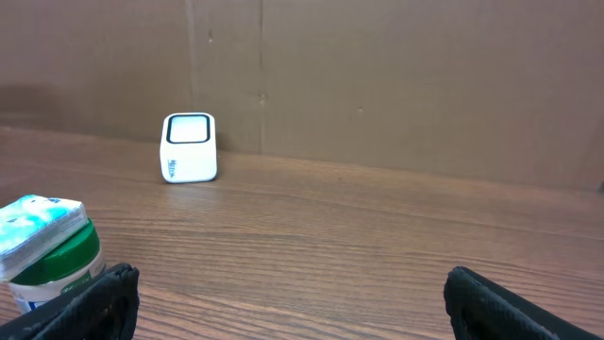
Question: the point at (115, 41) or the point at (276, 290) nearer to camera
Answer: the point at (276, 290)

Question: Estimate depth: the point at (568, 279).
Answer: around 14.2 inches

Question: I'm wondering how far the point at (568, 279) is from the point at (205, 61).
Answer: around 25.6 inches

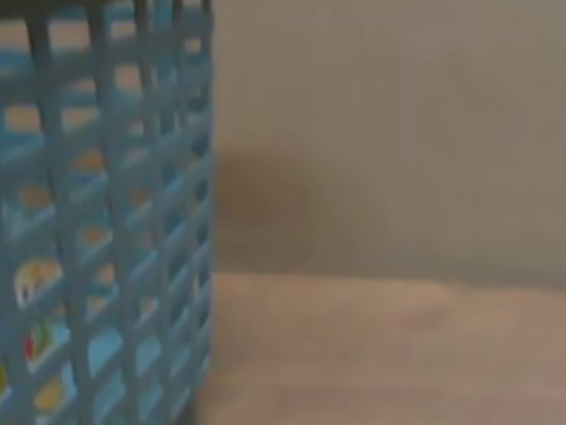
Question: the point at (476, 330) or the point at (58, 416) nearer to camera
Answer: the point at (58, 416)

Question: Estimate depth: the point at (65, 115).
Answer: around 11.5 inches

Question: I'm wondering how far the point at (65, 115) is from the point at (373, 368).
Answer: around 11.2 inches

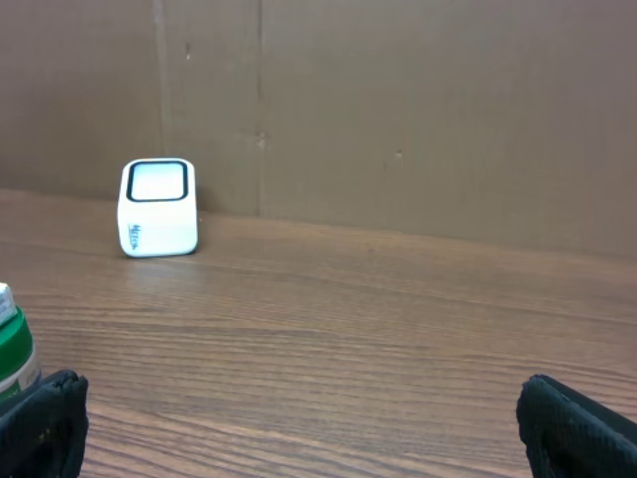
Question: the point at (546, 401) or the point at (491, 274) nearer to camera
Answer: the point at (546, 401)

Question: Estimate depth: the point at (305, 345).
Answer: around 15.3 inches

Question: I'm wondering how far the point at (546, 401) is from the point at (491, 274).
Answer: around 18.8 inches

